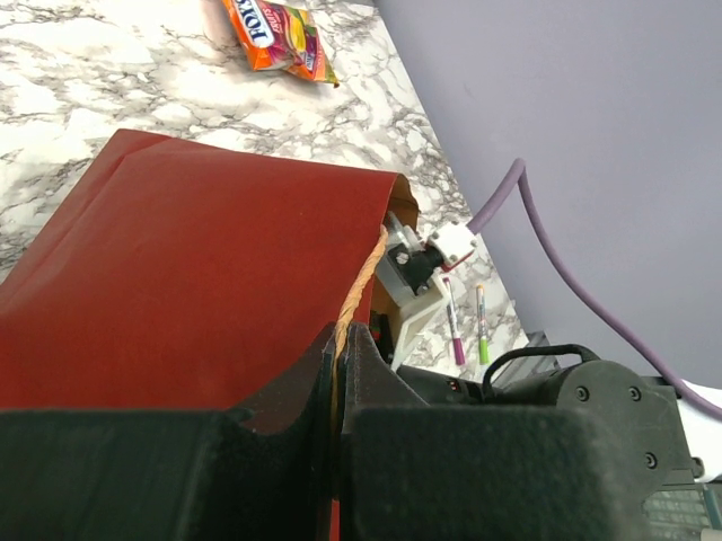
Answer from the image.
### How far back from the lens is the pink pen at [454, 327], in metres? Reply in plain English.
It's about 0.704 m away.

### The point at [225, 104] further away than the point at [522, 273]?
no

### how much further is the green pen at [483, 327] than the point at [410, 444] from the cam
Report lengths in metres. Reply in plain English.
By about 0.725 m.

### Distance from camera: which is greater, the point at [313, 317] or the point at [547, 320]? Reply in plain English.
The point at [547, 320] is more distant.

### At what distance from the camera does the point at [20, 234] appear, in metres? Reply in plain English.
0.363 m, roughly.

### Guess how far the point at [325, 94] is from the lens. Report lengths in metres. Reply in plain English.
0.663 m or so.

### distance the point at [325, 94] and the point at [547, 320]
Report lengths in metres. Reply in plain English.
About 0.588 m apart.

